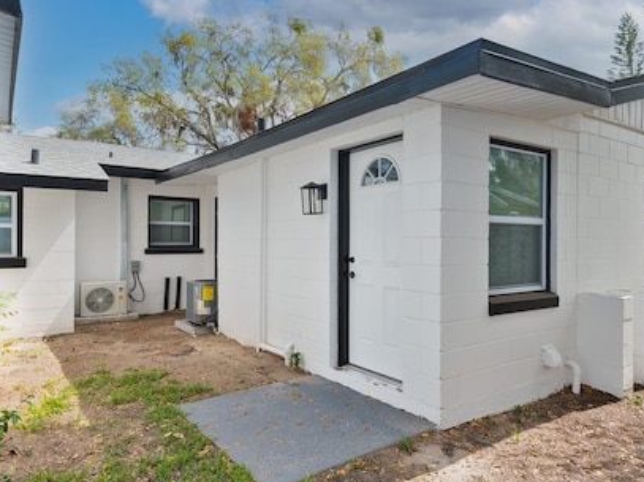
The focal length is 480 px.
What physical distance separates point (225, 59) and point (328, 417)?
63.5 feet

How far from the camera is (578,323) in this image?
4579mm

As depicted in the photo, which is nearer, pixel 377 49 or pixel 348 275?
pixel 348 275

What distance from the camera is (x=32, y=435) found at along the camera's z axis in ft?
12.7

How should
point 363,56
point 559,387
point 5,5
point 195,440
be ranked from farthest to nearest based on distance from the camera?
point 363,56
point 559,387
point 195,440
point 5,5

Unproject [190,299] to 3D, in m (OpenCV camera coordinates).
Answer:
(-2.12, 0.95, 8.10)

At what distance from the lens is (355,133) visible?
460cm

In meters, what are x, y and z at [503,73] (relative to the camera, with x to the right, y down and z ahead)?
(1.21, -1.11, 3.05)

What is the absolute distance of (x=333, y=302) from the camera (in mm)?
4963

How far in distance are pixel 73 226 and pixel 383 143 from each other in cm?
572

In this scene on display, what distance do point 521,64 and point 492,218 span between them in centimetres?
137

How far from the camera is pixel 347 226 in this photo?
493 centimetres

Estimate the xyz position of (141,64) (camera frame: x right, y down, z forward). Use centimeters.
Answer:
(-725, -723, 2013)

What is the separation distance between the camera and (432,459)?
127 inches

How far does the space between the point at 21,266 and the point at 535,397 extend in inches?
286

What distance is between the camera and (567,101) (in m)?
3.66

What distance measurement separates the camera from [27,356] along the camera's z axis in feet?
21.0

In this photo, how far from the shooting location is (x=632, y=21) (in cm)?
2211

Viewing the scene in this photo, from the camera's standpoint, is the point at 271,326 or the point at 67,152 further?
the point at 67,152

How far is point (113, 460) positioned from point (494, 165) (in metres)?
3.70

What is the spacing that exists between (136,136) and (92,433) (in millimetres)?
18936

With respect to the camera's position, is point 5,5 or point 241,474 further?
point 241,474

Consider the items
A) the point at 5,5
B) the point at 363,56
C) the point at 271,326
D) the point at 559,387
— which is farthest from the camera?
the point at 363,56
